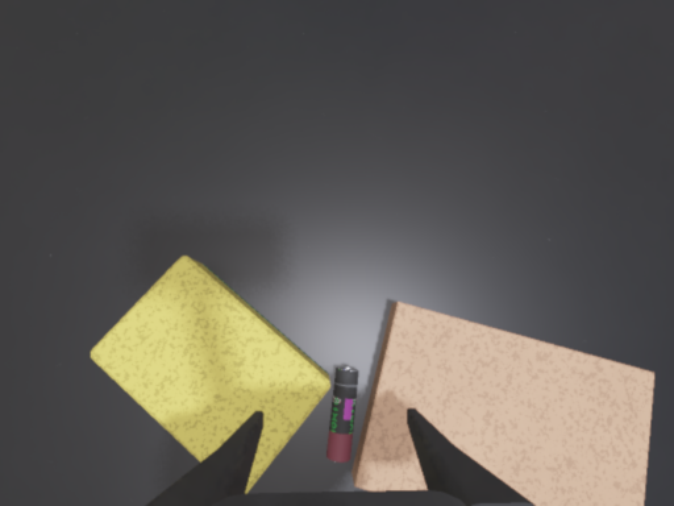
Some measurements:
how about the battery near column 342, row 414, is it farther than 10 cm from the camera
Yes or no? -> Yes.
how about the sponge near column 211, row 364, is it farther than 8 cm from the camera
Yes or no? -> Yes.
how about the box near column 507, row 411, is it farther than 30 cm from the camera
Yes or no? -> No.
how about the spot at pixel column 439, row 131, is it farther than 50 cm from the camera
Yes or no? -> No.
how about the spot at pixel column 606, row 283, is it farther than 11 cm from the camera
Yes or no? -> Yes.
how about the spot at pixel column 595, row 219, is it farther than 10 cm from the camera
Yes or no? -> Yes.
